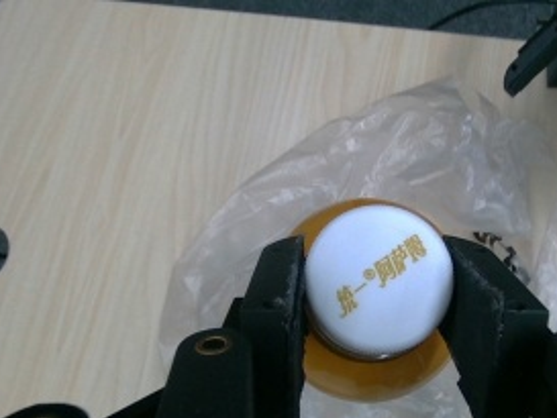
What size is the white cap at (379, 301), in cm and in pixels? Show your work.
Physical span ≈ 3.1 cm
Edges: (379, 204), (379, 357)
Span in pixels = 357 - 204 = 153 px
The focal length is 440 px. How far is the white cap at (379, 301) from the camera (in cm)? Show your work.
Depth = focal length · physical span / span in pixels = 440 · 3.1 / 153 = 8.9 cm
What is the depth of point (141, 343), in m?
0.324
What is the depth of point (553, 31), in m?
0.229
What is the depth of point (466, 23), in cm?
110.3
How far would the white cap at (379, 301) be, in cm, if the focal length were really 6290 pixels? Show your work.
Depth = focal length · physical span / span in pixels = 6290 · 3.1 / 153 = 127.4 cm
